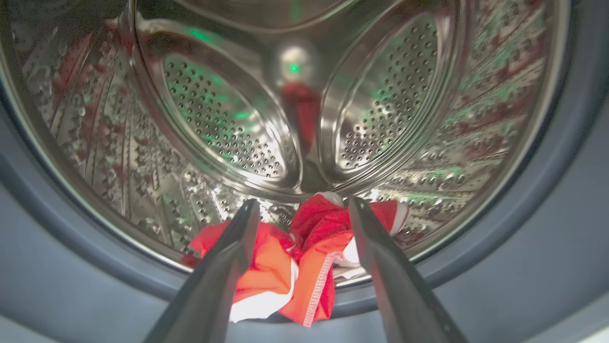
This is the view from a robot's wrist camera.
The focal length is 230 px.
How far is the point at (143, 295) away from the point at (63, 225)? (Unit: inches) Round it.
3 inches.
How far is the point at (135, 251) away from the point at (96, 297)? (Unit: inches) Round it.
2 inches.
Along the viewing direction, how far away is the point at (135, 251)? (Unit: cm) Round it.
21 centimeters.
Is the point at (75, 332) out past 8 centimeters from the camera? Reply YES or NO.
YES.
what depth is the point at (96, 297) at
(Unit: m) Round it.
0.16 meters.
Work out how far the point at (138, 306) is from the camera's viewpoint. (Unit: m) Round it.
0.17 meters.
